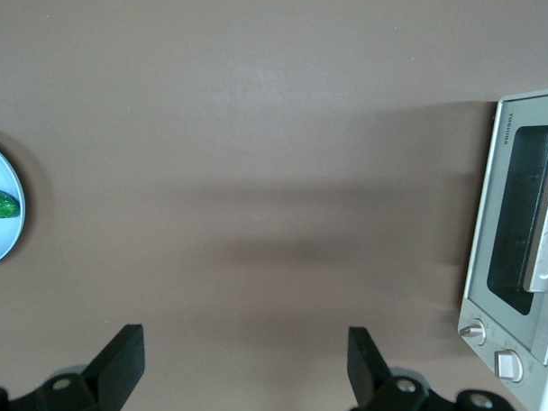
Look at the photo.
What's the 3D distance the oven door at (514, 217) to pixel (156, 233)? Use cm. approximately 51.1 centimeters
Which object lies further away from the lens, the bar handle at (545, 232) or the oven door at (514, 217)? the oven door
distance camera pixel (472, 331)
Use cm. approximately 47.8 centimeters
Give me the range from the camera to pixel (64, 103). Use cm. approximately 51.0 centimeters
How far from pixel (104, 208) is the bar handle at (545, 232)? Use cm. approximately 57.6 centimeters
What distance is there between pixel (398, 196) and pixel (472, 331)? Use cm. approximately 21.4 centimeters
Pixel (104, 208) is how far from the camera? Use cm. approximately 54.1 centimeters
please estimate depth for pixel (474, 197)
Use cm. approximately 53.3 centimeters
